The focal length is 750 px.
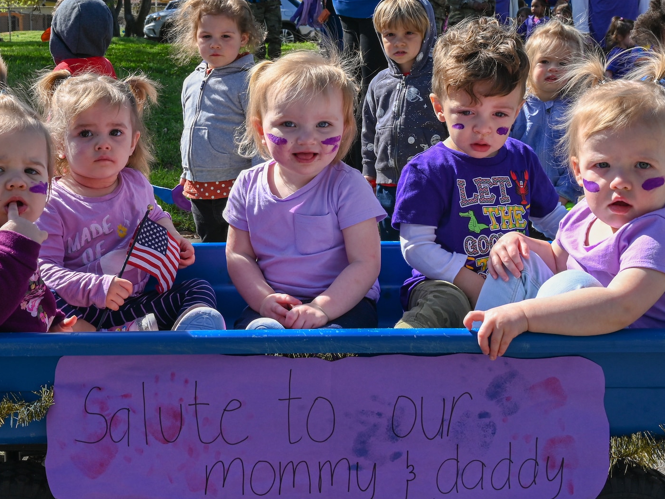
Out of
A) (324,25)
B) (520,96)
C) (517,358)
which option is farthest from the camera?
(324,25)

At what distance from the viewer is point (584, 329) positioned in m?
1.74

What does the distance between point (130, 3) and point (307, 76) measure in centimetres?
2454

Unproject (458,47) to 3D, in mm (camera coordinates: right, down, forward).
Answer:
(407, -657, 2474)

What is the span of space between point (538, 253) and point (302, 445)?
100 cm

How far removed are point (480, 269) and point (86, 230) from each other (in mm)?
1310

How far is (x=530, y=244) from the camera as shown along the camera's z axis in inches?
91.6

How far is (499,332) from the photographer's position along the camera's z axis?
66.2 inches

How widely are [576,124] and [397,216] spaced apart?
0.64 m

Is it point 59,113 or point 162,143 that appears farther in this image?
point 162,143

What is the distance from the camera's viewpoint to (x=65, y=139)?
2453 mm

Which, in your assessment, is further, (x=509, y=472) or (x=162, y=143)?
(x=162, y=143)

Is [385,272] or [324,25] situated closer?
[385,272]

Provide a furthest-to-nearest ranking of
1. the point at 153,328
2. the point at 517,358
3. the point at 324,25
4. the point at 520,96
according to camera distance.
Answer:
the point at 324,25 → the point at 520,96 → the point at 153,328 → the point at 517,358

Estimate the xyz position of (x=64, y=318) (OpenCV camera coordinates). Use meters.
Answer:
(-0.81, 0.21, 2.24)

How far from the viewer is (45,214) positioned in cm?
242

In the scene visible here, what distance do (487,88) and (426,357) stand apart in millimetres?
1024

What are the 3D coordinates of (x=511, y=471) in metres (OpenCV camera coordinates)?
(0.43, 0.53, 1.82)

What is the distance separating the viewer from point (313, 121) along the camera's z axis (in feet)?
7.60

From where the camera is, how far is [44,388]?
5.60 ft

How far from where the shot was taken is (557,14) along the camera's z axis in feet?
23.1

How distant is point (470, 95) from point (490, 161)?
0.25 m

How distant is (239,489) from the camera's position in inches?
70.0
